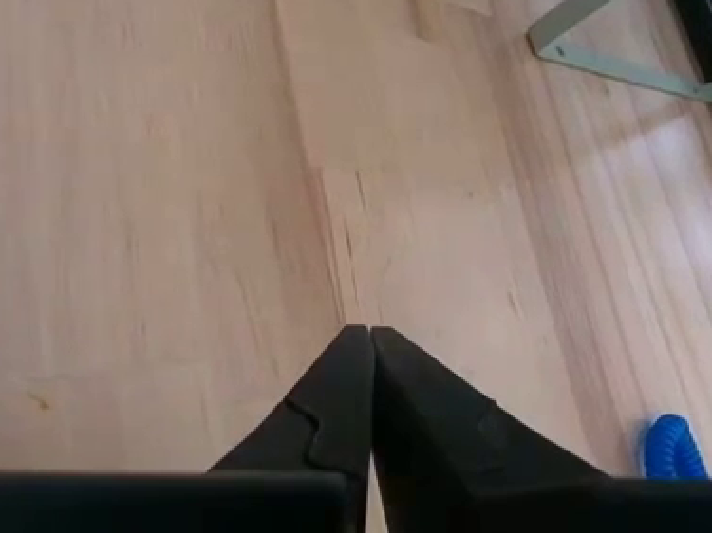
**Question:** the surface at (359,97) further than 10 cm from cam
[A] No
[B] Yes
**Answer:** B

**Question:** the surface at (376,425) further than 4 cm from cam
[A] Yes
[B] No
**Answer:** A

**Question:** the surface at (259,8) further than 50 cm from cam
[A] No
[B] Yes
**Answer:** A

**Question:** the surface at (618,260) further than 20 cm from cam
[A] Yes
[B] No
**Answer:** A

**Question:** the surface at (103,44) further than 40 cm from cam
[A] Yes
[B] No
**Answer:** B

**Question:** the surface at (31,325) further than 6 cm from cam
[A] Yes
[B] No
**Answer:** A

